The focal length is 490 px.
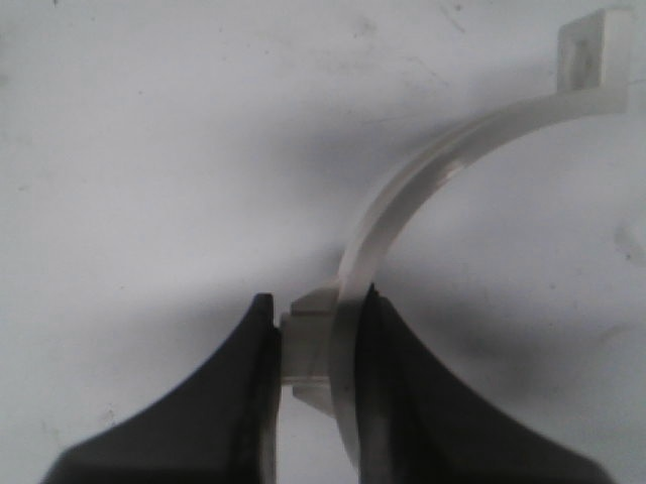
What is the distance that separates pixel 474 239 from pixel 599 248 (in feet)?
0.142

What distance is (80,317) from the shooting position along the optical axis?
0.566ft

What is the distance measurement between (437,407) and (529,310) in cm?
11.3

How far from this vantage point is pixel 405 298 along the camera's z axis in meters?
0.173

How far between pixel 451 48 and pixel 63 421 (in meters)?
0.186

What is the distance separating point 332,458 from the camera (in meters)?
0.176

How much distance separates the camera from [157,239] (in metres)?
0.172

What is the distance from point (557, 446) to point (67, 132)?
0.552 feet

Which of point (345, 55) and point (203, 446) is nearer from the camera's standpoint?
point (203, 446)

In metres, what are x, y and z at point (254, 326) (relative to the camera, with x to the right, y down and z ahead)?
(-0.015, 0.023, 0.107)

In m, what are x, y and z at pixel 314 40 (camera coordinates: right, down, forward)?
(-0.003, -0.061, 0.169)

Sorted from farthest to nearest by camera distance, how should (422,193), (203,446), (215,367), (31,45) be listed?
(31,45) → (422,193) → (215,367) → (203,446)

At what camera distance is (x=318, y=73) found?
0.170 meters

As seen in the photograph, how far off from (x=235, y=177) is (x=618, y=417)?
0.159 meters

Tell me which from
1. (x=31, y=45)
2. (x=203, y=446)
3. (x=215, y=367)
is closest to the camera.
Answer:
(x=203, y=446)

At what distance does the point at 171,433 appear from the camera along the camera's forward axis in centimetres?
6.5

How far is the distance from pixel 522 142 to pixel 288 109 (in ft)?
0.267

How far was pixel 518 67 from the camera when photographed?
0.170 metres

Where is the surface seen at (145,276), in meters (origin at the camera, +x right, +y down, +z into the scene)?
(-0.062, 0.020, 0.172)

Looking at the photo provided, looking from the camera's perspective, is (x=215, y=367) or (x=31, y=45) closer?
(x=215, y=367)

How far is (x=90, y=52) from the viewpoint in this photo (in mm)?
169

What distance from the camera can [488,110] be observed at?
0.170 meters

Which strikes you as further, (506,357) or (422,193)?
(506,357)
